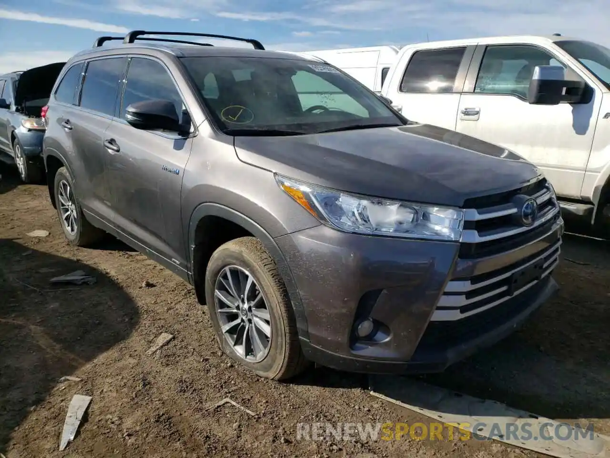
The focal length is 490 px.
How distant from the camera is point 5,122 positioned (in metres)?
8.61

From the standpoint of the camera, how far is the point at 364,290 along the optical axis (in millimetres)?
2119

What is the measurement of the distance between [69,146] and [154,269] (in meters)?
1.34

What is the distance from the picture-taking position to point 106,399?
103 inches

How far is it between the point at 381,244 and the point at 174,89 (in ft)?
6.05

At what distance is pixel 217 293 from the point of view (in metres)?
2.88

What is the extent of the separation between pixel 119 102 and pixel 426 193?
2.68 metres

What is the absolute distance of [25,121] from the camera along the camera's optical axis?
309 inches

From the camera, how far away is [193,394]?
2664 mm

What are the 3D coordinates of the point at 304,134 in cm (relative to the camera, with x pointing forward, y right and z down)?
(288, 0, -55)

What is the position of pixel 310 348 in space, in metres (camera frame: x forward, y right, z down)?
(2.35, 0.03, 0.57)

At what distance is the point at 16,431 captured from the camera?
2.39 metres

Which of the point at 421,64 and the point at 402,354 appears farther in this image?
the point at 421,64

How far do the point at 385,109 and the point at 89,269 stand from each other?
2931 mm

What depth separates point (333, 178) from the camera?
2.25 meters

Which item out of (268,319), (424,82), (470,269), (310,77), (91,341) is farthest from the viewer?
(424,82)

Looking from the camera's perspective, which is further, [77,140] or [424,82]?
[424,82]

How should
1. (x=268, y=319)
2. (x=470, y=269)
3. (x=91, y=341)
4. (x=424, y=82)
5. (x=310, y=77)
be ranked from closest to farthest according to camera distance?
(x=470, y=269) → (x=268, y=319) → (x=91, y=341) → (x=310, y=77) → (x=424, y=82)

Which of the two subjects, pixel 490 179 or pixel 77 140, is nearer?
pixel 490 179

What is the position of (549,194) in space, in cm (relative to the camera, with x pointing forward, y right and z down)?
(279, 139, -19)

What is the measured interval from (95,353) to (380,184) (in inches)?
82.6

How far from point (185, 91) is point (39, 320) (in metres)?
1.94

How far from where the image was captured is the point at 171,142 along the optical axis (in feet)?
9.99
